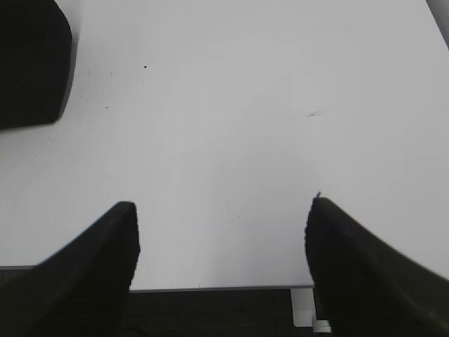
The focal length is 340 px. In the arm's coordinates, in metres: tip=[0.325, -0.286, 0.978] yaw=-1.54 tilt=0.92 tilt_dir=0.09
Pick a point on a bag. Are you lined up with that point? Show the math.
Bag: at (32, 63)
Going straight down, the gripper lands at: (237, 295)
Gap right in the picture ≈ -0.214 m
Gap up in the picture ≈ 0.238 m
Picture right, in the arm's axes = (cos(yaw), sin(yaw)) = (cos(-1.54), sin(-1.54)) = (0.031, -1.000)
Picture up, in the arm's axes = (-sin(yaw), cos(yaw)) = (1.000, 0.031)
Move = gap right × picture right + gap up × picture up = -0.214 × (0.031, -1.000) + 0.238 × (1.000, 0.031) = (0.231, 0.221) m
Target = tip + move = (0.325, -0.286) + (0.231, 0.221) = (0.556, -0.065) m
Distance to move = √(0.231² + 0.221²) = 0.320 m
Lined up (within 0.02 m)? 0.320 ≥ 0.02, so no
